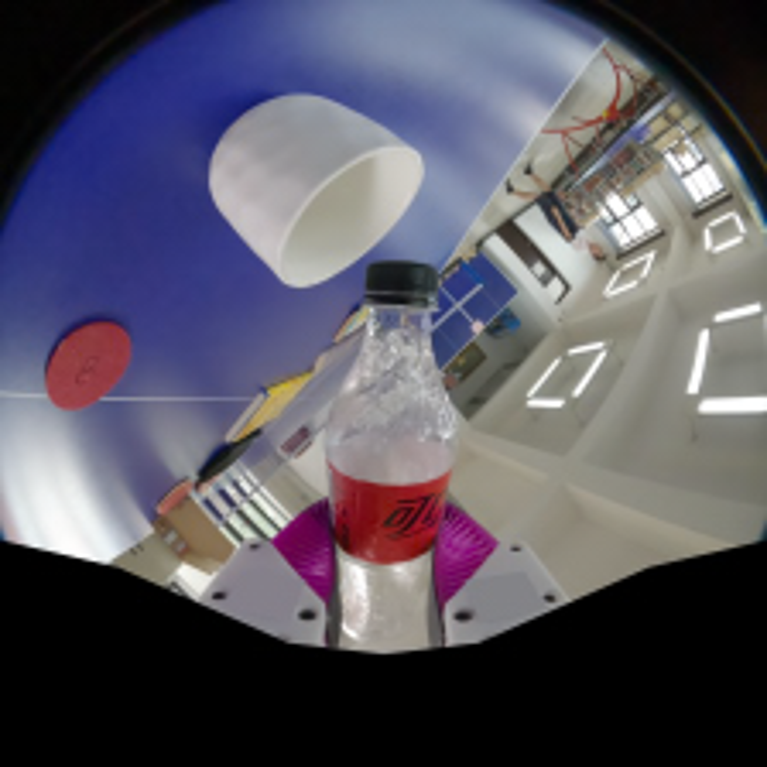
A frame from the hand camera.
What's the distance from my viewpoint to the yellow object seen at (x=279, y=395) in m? It's 0.747 m away.
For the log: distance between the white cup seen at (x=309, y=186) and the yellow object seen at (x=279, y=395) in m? Somewhere around 0.703 m.
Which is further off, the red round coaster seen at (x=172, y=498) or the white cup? The red round coaster lies farther out.
